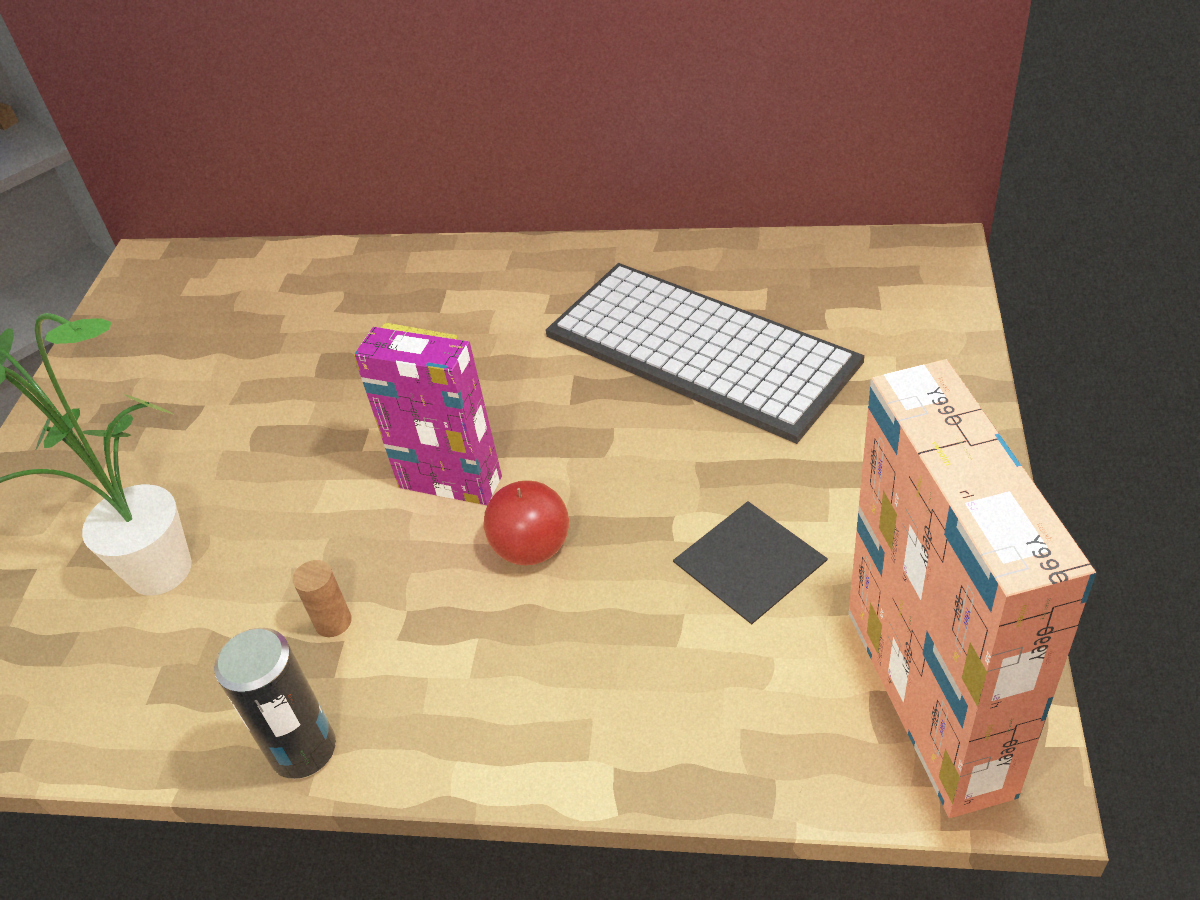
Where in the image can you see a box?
(960, 585)

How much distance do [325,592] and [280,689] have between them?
141mm

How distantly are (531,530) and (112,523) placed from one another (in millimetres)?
365

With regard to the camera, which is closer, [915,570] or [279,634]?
[915,570]

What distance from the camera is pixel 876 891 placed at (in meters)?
1.39

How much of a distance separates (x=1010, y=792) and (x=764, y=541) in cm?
28.9

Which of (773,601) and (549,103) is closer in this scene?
(773,601)

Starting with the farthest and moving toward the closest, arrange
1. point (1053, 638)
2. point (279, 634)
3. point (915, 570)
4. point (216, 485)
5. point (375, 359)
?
point (216, 485) → point (375, 359) → point (279, 634) → point (915, 570) → point (1053, 638)

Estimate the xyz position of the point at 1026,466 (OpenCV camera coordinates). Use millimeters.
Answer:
(382, 15, 1035)

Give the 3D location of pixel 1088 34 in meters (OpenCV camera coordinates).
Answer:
(1.144, -0.973, 2.708)

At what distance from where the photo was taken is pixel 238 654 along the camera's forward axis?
0.81m

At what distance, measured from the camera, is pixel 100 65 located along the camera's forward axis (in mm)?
1255

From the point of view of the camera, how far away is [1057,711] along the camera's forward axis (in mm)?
868

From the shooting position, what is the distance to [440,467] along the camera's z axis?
1.05 meters

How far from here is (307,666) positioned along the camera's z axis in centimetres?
96.4

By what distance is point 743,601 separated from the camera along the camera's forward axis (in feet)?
3.15

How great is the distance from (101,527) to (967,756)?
28.51 inches

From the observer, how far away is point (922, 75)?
3.815ft

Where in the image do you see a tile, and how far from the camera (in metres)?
[750, 561], 0.989 metres
